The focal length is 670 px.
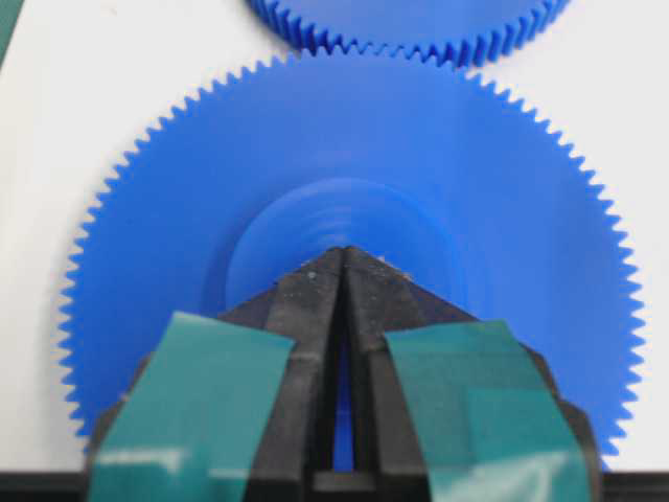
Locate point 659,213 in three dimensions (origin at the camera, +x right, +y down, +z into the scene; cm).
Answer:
(6.6, -0.6, 13.0)

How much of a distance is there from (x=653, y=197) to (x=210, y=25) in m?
0.10

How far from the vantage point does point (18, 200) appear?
137 millimetres

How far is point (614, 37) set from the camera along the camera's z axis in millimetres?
136

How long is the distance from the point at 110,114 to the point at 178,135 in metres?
0.02

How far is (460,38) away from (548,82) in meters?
0.02

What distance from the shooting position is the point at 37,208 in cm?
13.6

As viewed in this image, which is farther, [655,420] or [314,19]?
[314,19]

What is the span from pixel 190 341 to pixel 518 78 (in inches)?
3.59

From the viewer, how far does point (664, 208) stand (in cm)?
13.0

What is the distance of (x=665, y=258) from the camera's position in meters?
0.13

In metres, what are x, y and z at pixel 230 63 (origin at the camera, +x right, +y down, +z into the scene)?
(-0.020, -0.039, 0.142)

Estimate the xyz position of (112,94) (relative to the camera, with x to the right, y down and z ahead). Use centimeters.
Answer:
(-4.4, -3.2, 13.9)

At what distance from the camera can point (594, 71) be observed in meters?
0.14

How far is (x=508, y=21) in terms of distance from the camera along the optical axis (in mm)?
128

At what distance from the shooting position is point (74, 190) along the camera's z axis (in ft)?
0.45

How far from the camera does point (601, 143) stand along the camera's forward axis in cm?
13.3
